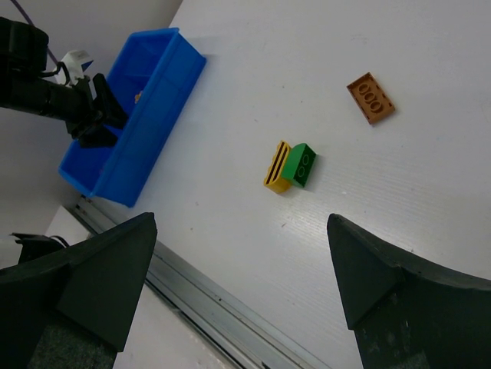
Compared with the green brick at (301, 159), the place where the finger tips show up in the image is lower.
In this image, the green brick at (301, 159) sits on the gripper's right.
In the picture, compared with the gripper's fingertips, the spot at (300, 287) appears lower.
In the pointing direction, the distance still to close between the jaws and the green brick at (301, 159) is 17.2 cm.
